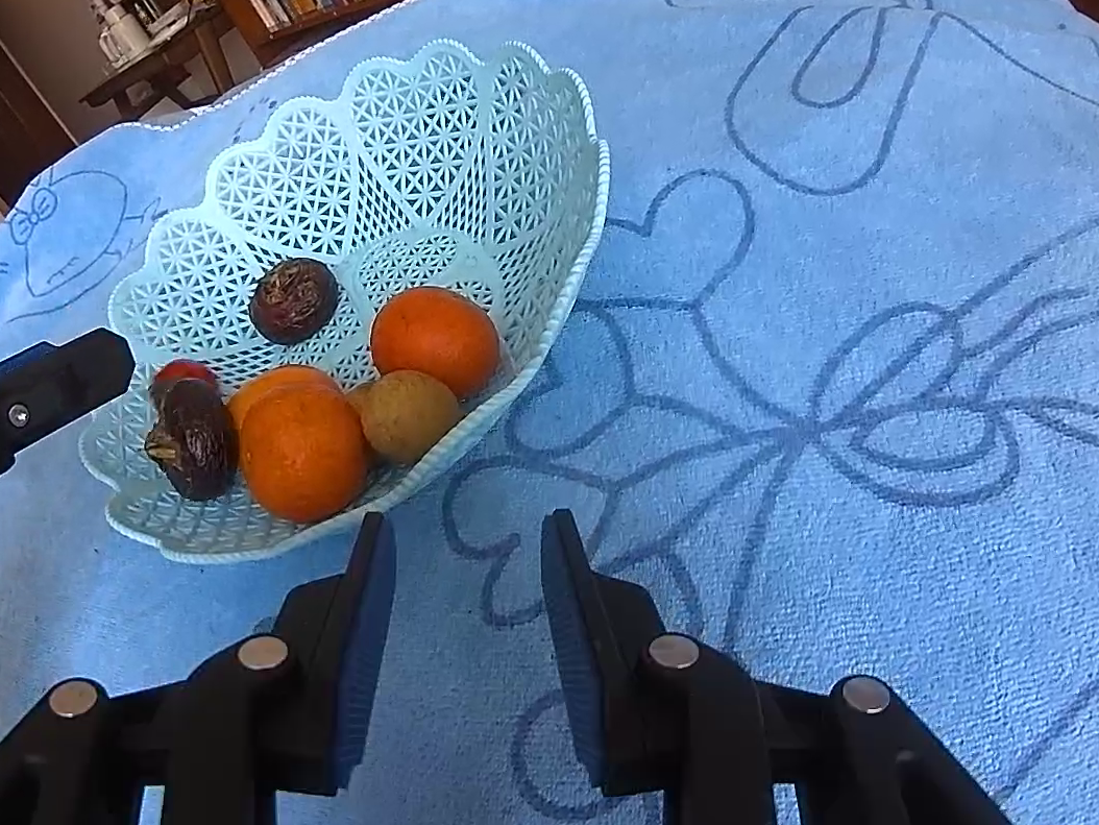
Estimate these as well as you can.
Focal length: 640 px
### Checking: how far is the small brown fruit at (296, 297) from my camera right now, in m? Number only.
0.247

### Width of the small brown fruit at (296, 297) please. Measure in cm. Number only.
3.8

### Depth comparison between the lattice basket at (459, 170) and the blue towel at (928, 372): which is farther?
lattice basket

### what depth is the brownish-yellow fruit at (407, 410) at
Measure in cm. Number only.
16.9

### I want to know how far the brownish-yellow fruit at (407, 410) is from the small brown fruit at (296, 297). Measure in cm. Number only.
10.1

